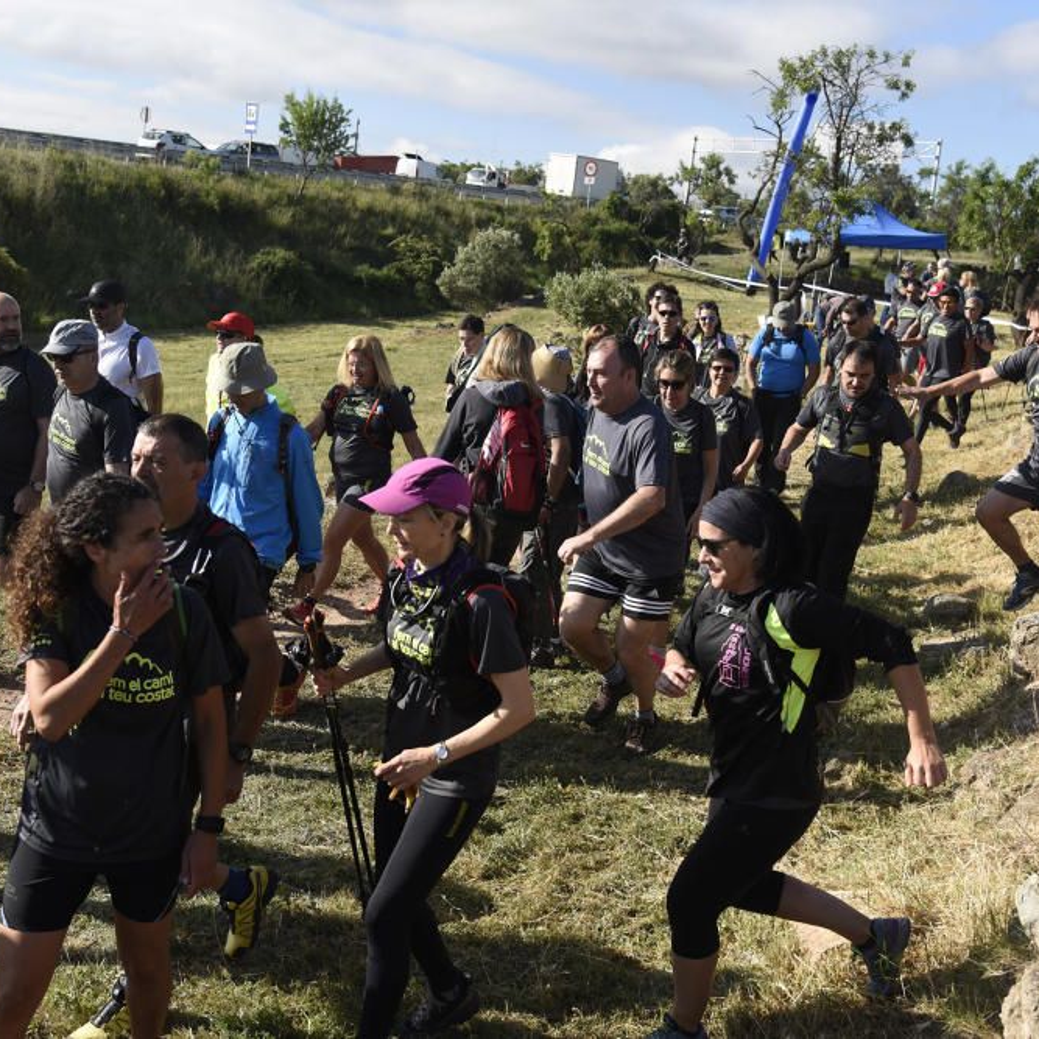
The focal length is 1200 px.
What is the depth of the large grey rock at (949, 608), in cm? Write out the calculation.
Opposite edges: (921, 610), (977, 610)
Actual size ≈ 37.5 cm
Apparent size = 977 - 921 = 56 px
Distance = focal length * actual size / apparent size = 1200 * 37.5 / 56 = 803.6 cm
